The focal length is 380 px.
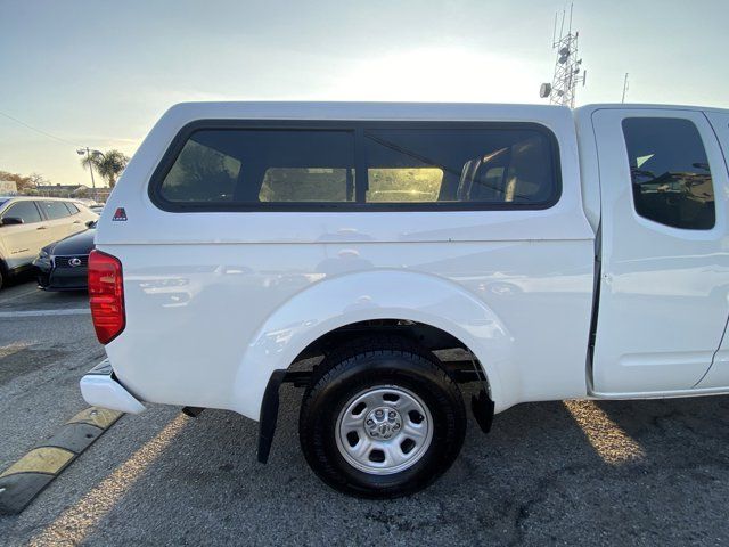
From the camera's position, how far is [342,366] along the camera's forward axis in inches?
80.1

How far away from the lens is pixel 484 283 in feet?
6.63

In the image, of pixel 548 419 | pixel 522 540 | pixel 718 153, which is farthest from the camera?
pixel 548 419

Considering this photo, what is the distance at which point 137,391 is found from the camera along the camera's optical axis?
6.77 feet

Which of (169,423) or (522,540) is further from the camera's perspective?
(169,423)

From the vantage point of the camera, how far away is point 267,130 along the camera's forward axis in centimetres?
208

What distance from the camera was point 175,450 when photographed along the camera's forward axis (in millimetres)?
2588

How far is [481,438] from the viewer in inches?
105

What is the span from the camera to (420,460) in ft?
7.16

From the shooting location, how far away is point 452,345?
7.94 feet

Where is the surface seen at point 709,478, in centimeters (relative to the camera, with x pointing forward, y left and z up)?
(226, -203, -120)

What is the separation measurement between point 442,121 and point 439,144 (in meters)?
0.12

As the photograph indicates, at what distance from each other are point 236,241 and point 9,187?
58.4 meters

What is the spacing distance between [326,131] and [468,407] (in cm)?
236

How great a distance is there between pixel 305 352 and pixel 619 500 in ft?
6.31

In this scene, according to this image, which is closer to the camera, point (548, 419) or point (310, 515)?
point (310, 515)

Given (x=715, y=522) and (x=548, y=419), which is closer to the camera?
(x=715, y=522)

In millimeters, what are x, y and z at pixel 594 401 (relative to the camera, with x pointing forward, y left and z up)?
(3119, -1870, -1044)

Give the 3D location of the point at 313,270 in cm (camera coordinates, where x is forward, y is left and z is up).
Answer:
(196, 26, 1)

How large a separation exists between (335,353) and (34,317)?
228 inches

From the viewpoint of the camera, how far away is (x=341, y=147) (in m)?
2.10

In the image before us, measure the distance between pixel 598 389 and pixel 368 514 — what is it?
1.48 m

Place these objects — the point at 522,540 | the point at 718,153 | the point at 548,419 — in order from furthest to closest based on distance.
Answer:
the point at 548,419 → the point at 718,153 → the point at 522,540
